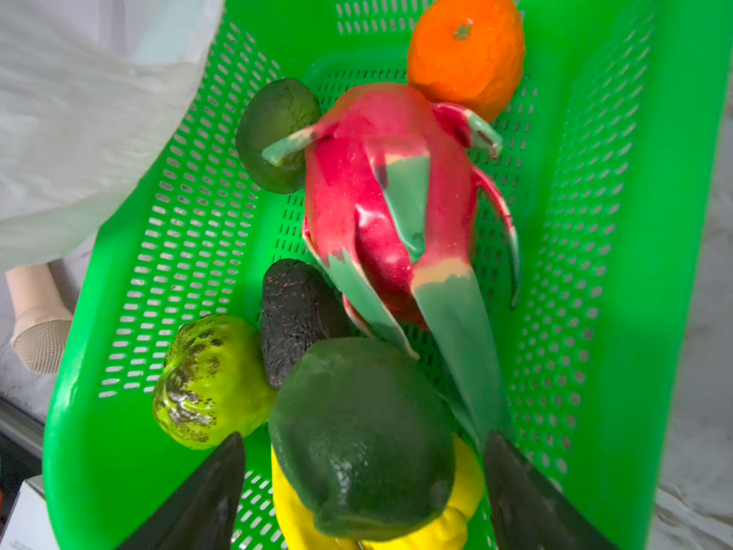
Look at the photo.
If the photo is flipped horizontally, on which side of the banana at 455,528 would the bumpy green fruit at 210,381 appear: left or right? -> Right.
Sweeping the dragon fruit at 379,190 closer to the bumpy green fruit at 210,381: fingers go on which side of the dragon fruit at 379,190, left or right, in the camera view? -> Right.
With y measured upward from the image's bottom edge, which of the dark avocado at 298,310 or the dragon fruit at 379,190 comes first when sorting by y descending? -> The dragon fruit.
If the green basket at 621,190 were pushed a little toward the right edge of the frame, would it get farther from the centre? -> Yes.
